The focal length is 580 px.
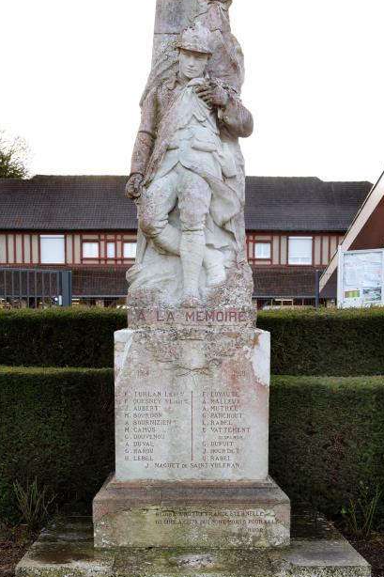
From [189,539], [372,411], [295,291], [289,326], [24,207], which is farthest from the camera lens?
[24,207]

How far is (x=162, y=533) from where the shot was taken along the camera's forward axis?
3.58 metres

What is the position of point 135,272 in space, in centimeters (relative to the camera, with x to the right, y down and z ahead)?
(-38, -10, 390)

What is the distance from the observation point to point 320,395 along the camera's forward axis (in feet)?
15.9

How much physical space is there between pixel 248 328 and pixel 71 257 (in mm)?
27746

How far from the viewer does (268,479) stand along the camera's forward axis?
3816 mm

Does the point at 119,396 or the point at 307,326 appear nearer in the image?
the point at 119,396

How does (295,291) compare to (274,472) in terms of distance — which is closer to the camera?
(274,472)

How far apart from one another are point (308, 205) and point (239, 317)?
29099mm

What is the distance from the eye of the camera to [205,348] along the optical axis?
12.2 feet

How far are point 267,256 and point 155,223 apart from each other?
1074 inches

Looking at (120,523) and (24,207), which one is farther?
(24,207)

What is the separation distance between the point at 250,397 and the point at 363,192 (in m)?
30.8

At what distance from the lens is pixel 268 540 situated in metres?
3.59

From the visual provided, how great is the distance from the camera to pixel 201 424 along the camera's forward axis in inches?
147

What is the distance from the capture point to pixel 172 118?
3857 mm

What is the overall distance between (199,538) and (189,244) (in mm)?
1831

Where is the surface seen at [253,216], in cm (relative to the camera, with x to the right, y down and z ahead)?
(327, -378, 3092)

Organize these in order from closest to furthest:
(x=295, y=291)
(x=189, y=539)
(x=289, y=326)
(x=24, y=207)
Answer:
(x=189, y=539)
(x=289, y=326)
(x=295, y=291)
(x=24, y=207)

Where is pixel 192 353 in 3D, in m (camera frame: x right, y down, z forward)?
(0.01, 0.42, 3.72)

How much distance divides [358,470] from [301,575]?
67.4 inches

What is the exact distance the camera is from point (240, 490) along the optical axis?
3.69 meters

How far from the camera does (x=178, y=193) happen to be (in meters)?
3.84
